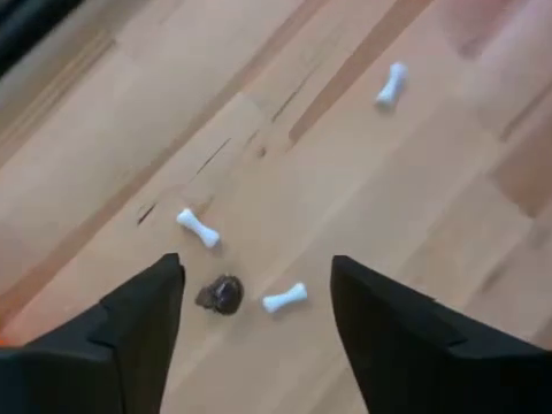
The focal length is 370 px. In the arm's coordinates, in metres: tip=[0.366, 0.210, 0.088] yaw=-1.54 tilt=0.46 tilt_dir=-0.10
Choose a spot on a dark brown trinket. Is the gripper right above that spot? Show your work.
Dark brown trinket: at (222, 294)
Spot straight below the gripper: (235, 264)
Offset right in the picture ~ -0.007 m
Offset up in the picture ~ -0.015 m
Picture right, in the arm's axes = (cos(yaw), sin(yaw)) = (cos(-1.54), sin(-1.54)) = (0.031, -1.000)
Picture up, in the arm's axes = (-sin(yaw), cos(yaw)) = (1.000, 0.031)
Move = offset right * picture right + offset up * picture up = -0.007 * (0.031, -1.000) + (-0.015) * (1.000, 0.031) = (-0.015, 0.007) m
New position = tip + move = (0.366, 0.210) + (-0.015, 0.007) = (0.351, 0.217) m
Length of the move = sqrt((-0.015)**2 + 0.007**2) = 0.017 m
Lined up (within 0.02 m)? 0.017 < 0.02, so yes
